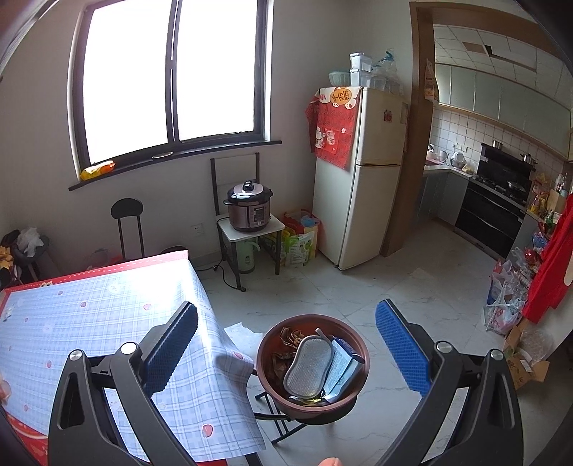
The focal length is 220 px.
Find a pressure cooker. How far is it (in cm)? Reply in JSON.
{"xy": [247, 201], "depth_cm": 126.7}
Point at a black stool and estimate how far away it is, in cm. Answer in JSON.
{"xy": [126, 208], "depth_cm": 106.0}
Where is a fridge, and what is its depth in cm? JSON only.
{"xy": [353, 203], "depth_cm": 141.4}
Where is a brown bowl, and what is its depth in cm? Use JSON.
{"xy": [307, 322], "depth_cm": 54.3}
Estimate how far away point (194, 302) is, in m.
0.508
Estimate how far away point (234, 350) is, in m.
0.433
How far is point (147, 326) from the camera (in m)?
0.445
